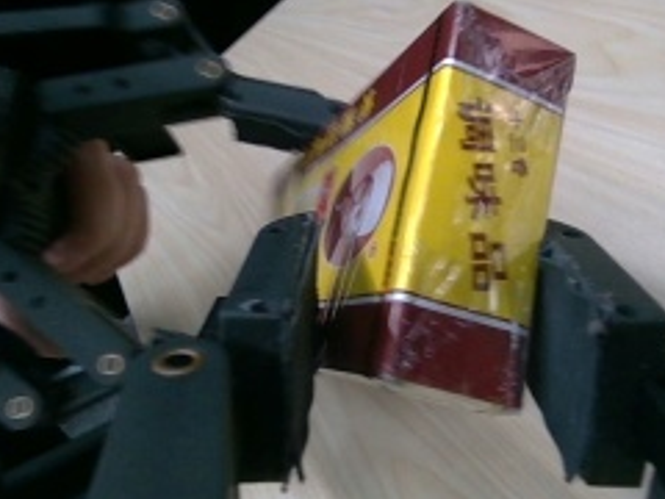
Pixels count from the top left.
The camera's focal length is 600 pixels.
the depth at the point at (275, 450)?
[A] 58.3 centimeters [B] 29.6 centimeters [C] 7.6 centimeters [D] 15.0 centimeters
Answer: [C]
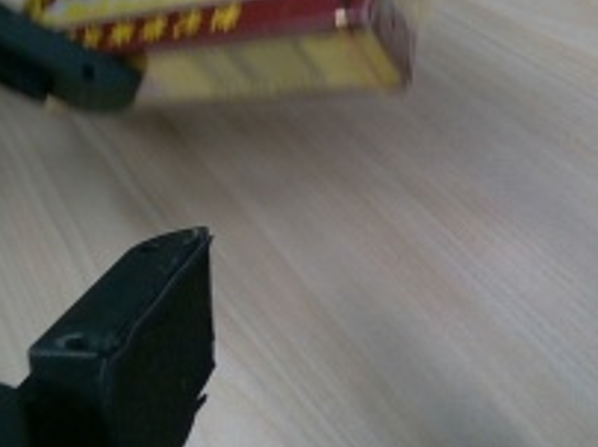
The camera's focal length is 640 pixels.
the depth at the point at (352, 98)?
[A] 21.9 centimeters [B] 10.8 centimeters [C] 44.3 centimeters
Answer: [A]
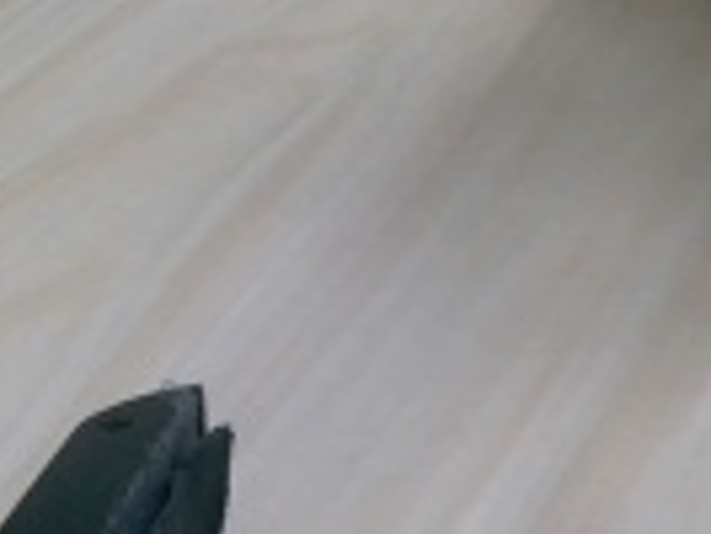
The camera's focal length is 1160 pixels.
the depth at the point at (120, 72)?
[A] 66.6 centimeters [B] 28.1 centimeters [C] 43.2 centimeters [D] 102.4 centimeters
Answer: [B]
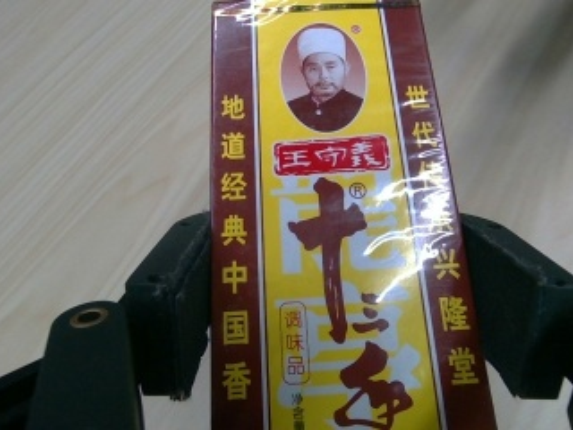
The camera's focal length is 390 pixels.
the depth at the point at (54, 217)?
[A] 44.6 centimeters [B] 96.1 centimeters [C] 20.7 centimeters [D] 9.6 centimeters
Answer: [C]
